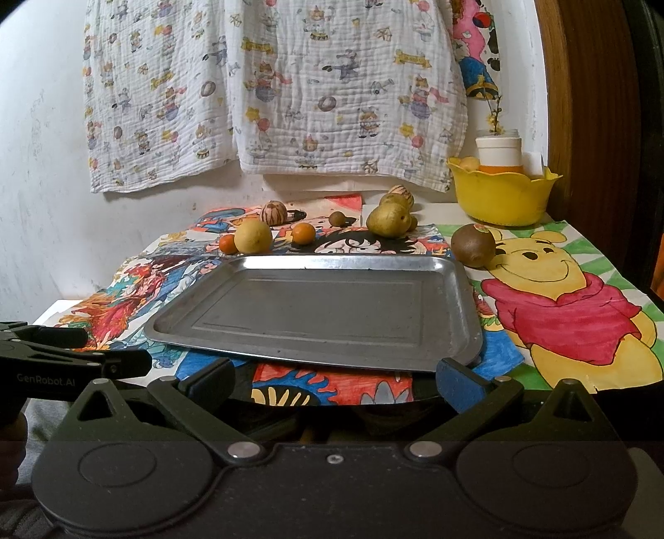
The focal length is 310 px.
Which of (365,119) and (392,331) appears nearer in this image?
(392,331)

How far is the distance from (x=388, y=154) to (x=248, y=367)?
49.6 cm

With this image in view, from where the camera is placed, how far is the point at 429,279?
33.1cm

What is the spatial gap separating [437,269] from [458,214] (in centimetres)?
25.9

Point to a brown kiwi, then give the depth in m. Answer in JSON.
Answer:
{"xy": [474, 246], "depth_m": 0.335}

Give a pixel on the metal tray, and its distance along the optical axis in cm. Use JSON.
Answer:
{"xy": [266, 324], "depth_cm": 28.9}

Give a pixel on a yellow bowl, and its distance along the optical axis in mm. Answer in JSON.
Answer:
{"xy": [502, 198], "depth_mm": 424}

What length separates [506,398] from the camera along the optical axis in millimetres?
73

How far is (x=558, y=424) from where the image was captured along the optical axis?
0.055 m

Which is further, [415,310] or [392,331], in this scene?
[415,310]

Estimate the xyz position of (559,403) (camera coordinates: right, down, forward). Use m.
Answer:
(0.062, 0.033, 0.065)

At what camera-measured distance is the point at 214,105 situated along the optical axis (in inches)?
21.51

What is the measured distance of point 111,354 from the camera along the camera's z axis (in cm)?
14.9

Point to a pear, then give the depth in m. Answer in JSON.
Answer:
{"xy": [388, 221], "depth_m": 0.438}

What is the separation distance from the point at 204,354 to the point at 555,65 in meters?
0.704

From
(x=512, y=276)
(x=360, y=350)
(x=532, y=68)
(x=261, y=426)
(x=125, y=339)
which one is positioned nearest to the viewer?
(x=261, y=426)

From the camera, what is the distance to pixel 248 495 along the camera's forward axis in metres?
0.042

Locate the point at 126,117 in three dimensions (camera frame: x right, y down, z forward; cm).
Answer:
(-53.8, -43.4, 57.2)

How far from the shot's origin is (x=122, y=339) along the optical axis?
0.279 metres

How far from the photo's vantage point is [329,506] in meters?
0.041

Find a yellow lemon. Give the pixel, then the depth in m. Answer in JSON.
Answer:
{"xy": [252, 234], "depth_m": 0.417}

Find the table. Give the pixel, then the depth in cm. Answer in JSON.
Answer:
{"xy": [581, 244], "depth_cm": 37.1}

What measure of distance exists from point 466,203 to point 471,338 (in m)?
0.363
